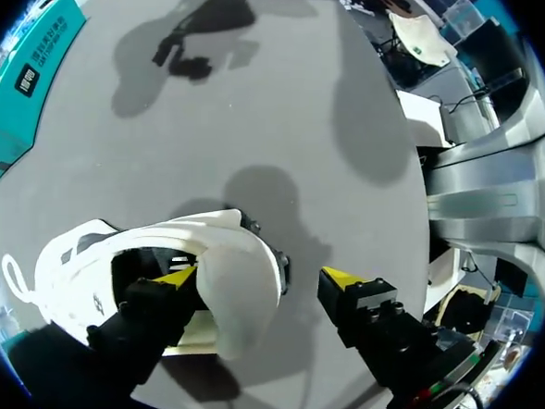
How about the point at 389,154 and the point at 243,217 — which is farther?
the point at 389,154

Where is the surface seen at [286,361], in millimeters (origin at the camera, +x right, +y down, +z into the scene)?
(17, 187, 178)

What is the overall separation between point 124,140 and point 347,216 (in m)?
0.257

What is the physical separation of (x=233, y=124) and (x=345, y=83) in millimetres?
158

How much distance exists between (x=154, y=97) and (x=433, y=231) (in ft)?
2.472

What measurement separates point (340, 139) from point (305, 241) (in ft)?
0.387

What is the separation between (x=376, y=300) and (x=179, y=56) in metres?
0.295

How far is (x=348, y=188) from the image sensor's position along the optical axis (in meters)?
0.199

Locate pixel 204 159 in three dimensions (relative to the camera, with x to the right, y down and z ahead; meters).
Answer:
(-0.065, -0.042, 0.175)

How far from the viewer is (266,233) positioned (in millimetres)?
182

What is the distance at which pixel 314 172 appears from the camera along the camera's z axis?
7.61 inches

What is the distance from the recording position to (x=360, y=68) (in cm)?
21.5

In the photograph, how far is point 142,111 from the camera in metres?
0.164

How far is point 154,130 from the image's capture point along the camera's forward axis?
0.167 metres

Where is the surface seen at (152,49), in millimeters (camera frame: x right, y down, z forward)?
(-165, -212, 165)

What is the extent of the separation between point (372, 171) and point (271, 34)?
0.229 m

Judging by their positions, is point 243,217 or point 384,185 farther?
point 384,185

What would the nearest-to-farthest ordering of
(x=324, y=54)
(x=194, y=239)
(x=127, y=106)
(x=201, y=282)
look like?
(x=201, y=282)
(x=194, y=239)
(x=127, y=106)
(x=324, y=54)

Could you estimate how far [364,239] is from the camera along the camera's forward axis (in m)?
0.200

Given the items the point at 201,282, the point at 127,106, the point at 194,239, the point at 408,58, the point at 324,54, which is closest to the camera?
the point at 201,282

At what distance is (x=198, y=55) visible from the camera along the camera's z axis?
0.581 feet

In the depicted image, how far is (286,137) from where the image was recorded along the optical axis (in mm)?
190

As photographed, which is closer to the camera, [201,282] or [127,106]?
[201,282]
